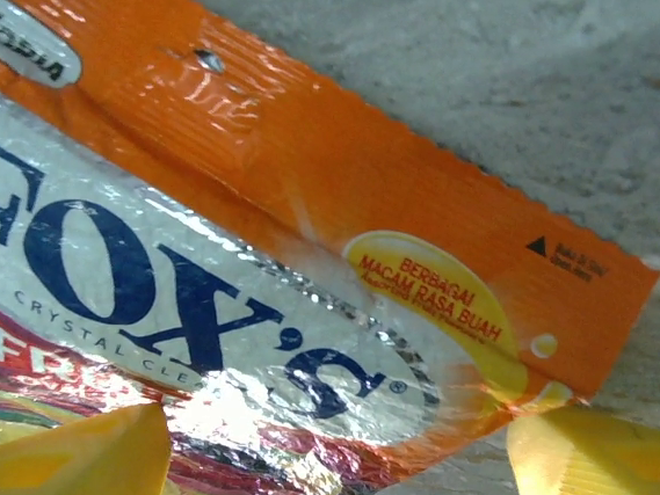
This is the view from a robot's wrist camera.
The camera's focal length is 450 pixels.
**Starting from the current fingertip position, how should the arm move in the gripper frame to reach the red-orange packet located at (x=311, y=239)?
(A) left 0.4 centimetres / down 4.5 centimetres / back 0.9 centimetres
(B) left 0.4 centimetres / up 4.5 centimetres / back 0.9 centimetres**
(B)

